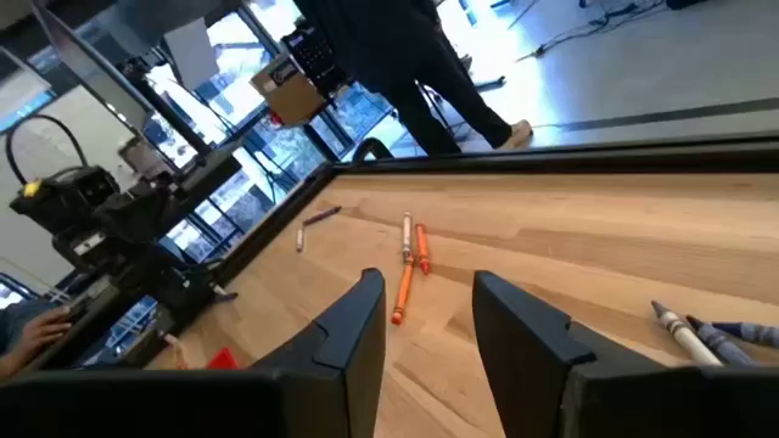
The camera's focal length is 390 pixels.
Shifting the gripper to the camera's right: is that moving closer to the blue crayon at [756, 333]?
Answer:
Yes.
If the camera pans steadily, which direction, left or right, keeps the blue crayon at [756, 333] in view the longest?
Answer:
Right.
